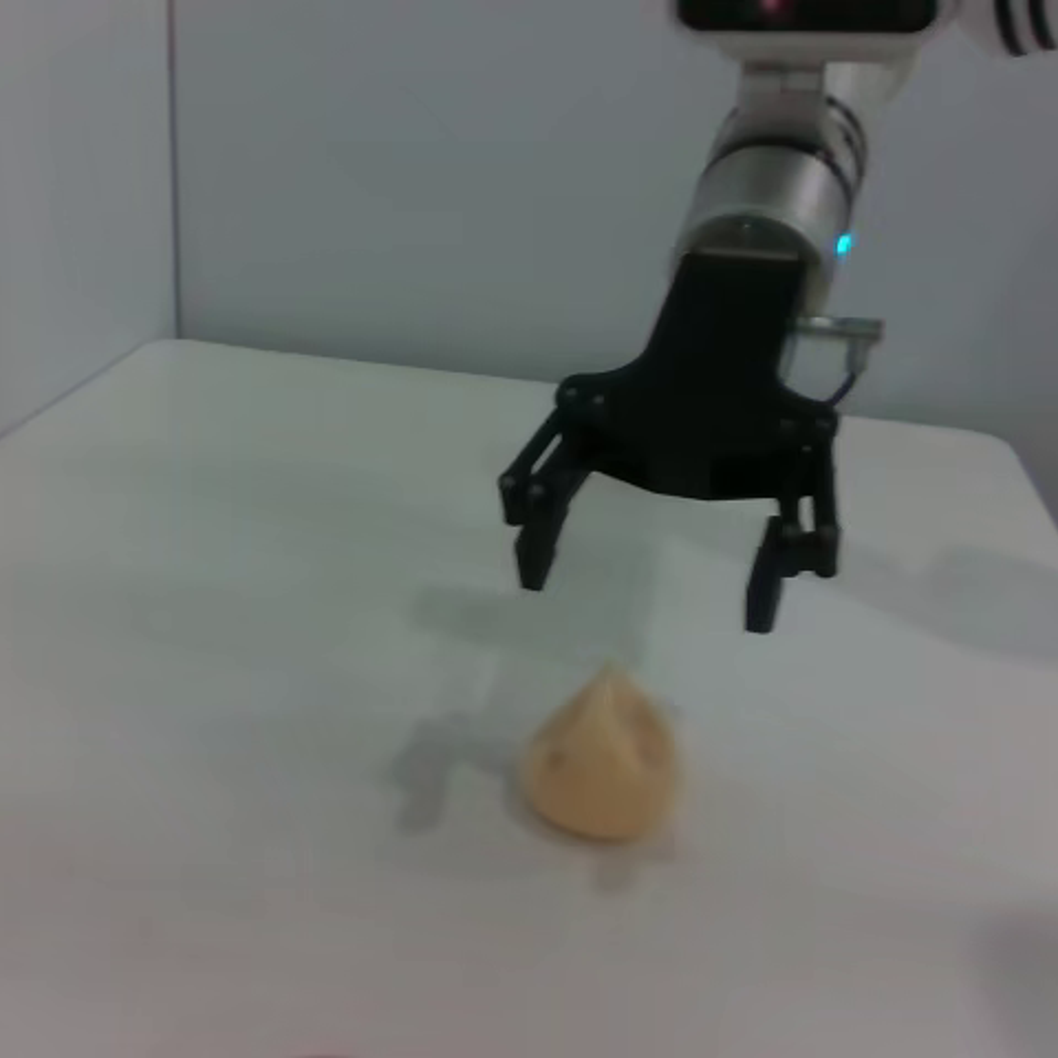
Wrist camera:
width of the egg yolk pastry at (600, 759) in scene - 5.6 centimetres.
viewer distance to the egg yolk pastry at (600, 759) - 45.6 centimetres.
